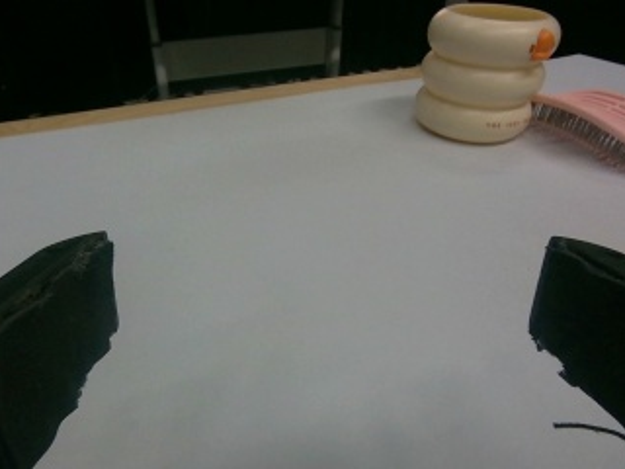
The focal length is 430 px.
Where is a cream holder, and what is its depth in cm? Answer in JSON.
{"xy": [495, 40], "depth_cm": 31.7}
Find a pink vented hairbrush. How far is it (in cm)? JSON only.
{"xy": [606, 120], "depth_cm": 33.3}
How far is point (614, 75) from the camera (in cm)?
53.3
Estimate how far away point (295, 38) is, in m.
1.783
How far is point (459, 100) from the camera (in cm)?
35.1
